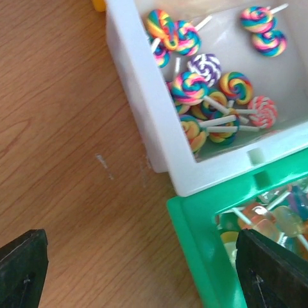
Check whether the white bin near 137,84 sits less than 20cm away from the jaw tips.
yes
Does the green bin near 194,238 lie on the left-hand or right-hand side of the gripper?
right
